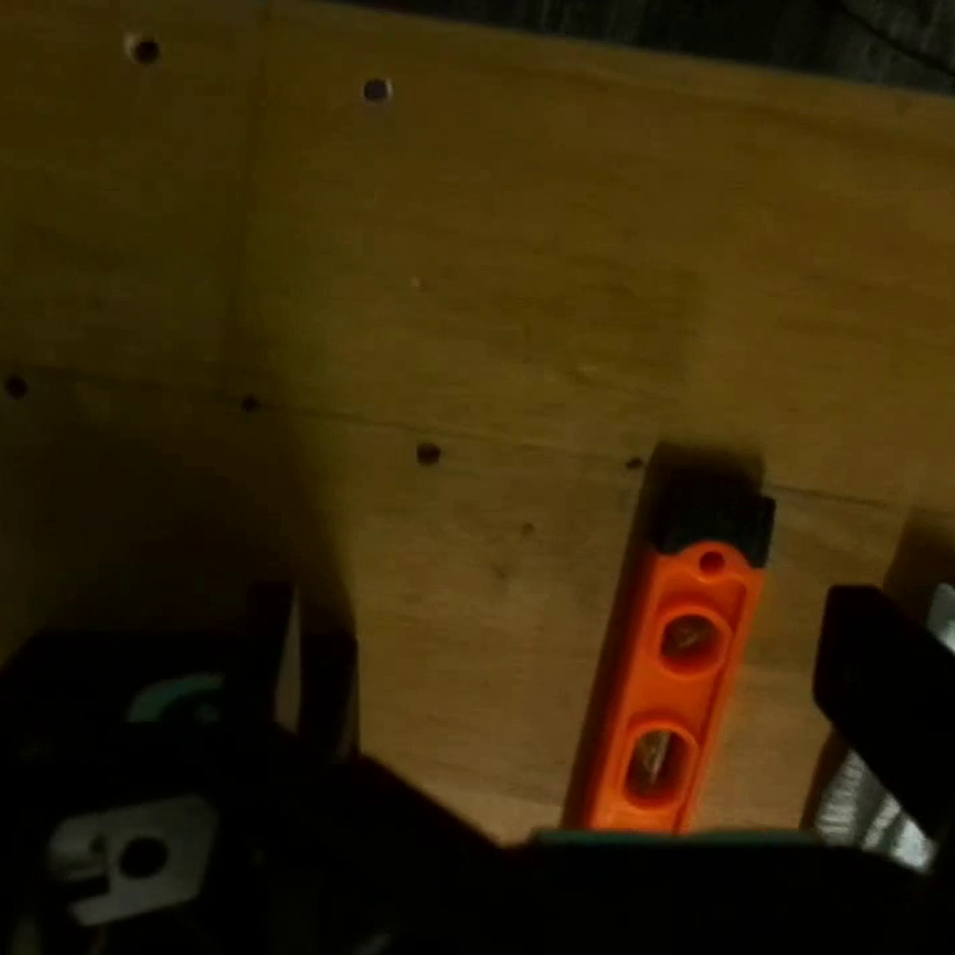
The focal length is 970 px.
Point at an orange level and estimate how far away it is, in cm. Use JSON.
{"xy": [707, 545], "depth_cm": 35.8}
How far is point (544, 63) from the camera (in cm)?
33.1
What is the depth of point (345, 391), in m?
0.367
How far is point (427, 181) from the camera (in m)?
0.345
